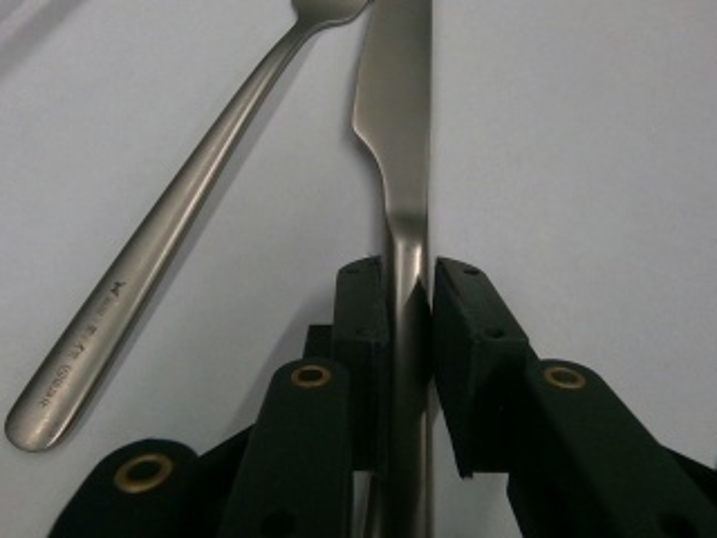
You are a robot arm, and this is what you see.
(1) How far from the camera would you say the slim silver steel fork at 184,225 is?
Solution: About 12.1 cm.
(2) Does the white tabletop at 650,169 lie beyond 7 cm of the camera? Return a boolean.
Solution: True
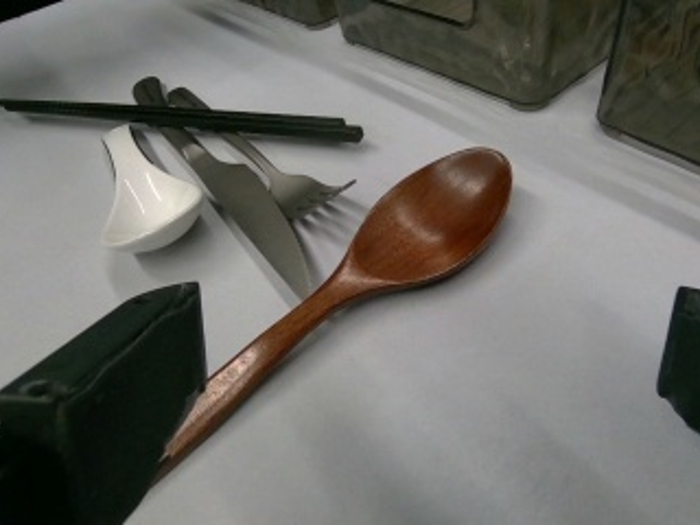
(3) How far from the camera would you say the knife at 239,202 is?
Solution: About 20.5 cm.
(4) Does the white ceramic spoon at 143,197 lie beyond 40 cm of the camera? Return a boolean.
Solution: False
